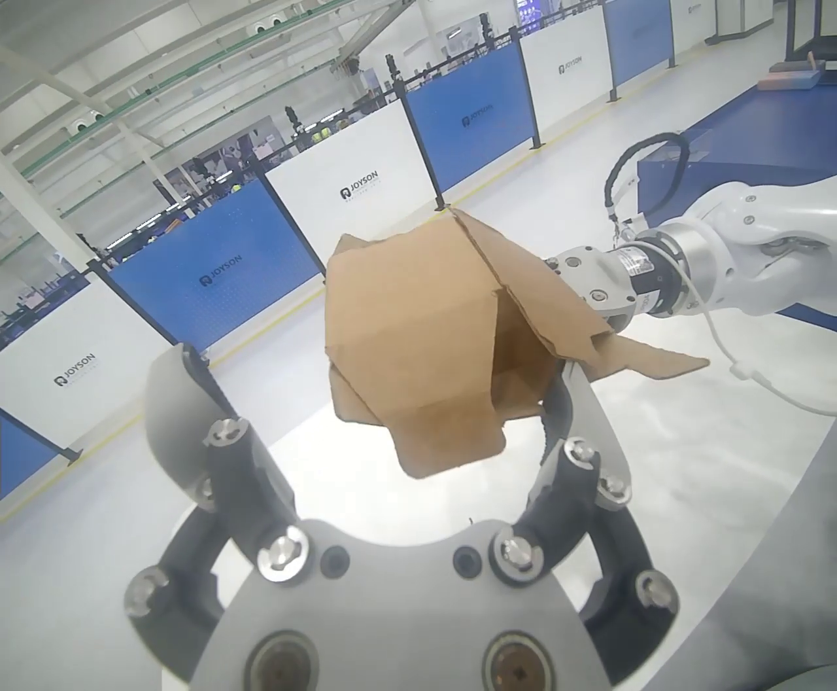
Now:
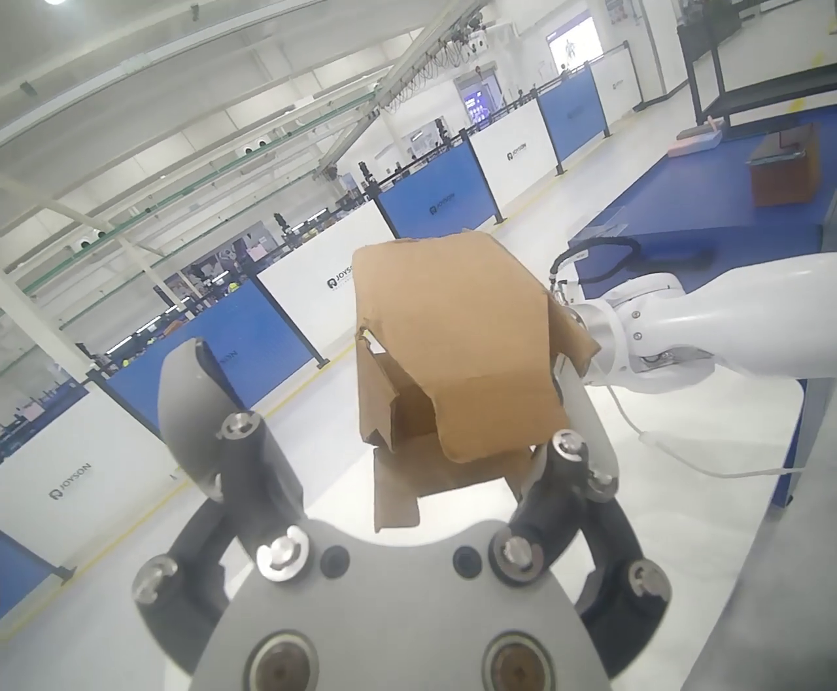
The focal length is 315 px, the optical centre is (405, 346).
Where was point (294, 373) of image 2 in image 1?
[300, 286]
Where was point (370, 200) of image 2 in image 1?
[394, 101]
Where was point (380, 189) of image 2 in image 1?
[406, 89]
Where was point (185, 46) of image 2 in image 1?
out of view
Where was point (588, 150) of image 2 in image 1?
[648, 78]
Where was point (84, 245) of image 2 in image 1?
[80, 128]
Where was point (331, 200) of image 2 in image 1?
[348, 99]
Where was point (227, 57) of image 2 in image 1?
out of view
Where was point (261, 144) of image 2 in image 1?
[276, 22]
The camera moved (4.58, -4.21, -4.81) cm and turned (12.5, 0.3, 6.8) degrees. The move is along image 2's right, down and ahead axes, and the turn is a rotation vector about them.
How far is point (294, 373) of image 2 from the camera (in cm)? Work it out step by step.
Same point in image 1: (300, 286)
Lens distortion: small
Corrected for the turn = (300, 286) rotated by (-12.5, -0.3, -6.8) degrees = (297, 368)
Disparity in y = 368 - 373 = -5 px, too small to triangulate
Depth by eye ~ 332.2 cm
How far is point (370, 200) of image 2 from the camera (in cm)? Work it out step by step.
Same point in image 1: (394, 101)
Lens distortion: small
Corrected for the turn = (394, 101) rotated by (-12.5, -0.3, -6.8) degrees = (372, 199)
Disparity in x = 372 - 370 = 2 px, too small to triangulate
Depth by eye ~ 326.1 cm
